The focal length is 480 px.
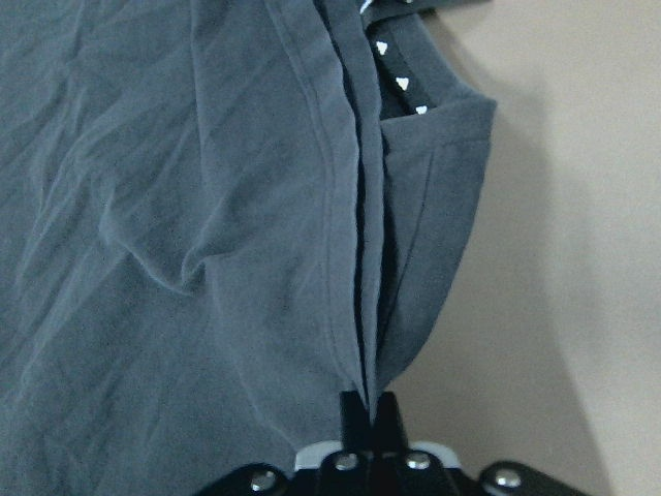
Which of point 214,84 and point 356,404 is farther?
point 214,84

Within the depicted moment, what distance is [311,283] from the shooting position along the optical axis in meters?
0.193

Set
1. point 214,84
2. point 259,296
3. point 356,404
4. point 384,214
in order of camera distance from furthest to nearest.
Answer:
point 214,84, point 259,296, point 384,214, point 356,404

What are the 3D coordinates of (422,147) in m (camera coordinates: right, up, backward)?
(0.035, 0.038, -0.184)

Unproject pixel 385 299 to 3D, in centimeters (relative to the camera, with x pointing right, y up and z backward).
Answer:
(2.0, -1.9, -17.5)

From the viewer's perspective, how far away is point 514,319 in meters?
0.187

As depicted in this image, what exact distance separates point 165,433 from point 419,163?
0.164 meters

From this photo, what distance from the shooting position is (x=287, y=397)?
0.187 metres

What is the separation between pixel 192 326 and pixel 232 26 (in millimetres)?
155

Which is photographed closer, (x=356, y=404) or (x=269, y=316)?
(x=356, y=404)

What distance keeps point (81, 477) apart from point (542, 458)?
20.5cm

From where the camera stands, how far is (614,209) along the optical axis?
0.180 meters

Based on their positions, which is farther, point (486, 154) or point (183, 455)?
point (183, 455)

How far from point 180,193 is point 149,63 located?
0.298 ft

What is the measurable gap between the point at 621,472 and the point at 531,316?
59mm

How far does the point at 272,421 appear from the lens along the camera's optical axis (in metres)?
0.193

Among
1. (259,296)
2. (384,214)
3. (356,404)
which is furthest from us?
(259,296)

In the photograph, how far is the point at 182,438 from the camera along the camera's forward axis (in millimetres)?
215

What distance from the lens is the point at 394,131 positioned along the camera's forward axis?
18.9cm

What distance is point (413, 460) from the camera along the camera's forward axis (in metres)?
0.104

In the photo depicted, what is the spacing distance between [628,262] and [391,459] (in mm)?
124

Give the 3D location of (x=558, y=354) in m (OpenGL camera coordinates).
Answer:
(0.085, -0.041, -0.179)

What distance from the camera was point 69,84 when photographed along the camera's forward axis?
293 mm
